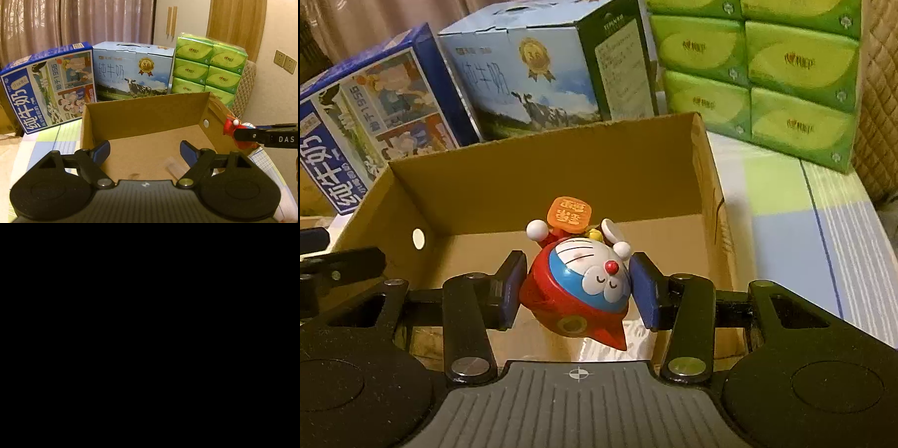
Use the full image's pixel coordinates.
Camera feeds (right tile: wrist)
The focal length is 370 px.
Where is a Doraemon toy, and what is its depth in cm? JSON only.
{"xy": [579, 287], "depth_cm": 12.8}
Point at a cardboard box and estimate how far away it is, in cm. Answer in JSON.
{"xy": [530, 175], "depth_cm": 36.5}
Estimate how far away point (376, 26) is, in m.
1.41
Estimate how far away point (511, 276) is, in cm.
11.8
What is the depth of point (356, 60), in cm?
42.9
